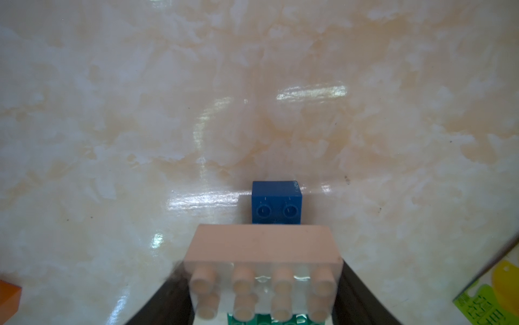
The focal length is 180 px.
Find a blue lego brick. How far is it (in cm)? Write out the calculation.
Location: (276, 197)
Edge pixels: (251, 202), (301, 202)
Size in pixels = 301 - 251 = 50 px
Actual size: about 3.0 cm
Distance from the camera = focal length * actual size / size in pixels = 180 * 3.0 / 50 = 10.8 cm
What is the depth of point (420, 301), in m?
0.166
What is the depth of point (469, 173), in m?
0.129
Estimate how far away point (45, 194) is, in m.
0.133
